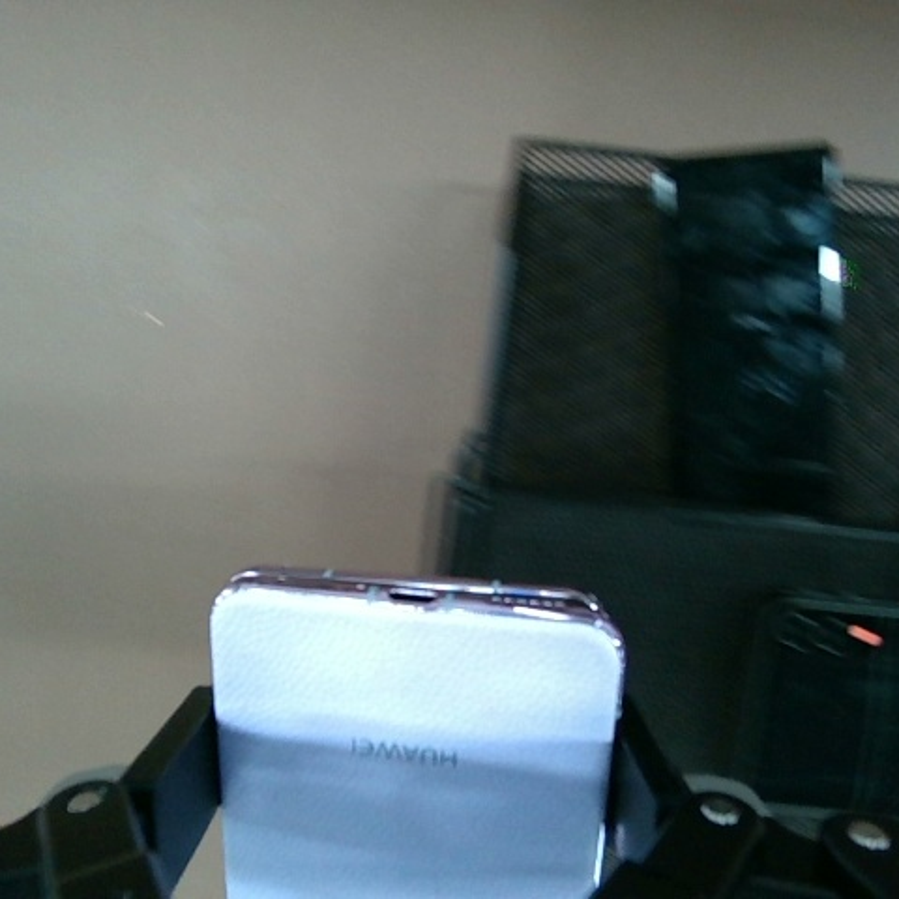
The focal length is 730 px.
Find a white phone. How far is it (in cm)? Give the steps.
Position in the image: (416, 729)
Edge pixels: (220, 734), (613, 734)
Span in pixels = 613 - 220 = 393 px
Physical span: about 7.5 cm
Depth = focal length * physical span / span in pixels = 730 * 7.5 / 393 = 13.9 cm
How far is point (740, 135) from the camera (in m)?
0.365
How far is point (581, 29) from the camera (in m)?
0.360
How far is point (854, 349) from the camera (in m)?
0.377
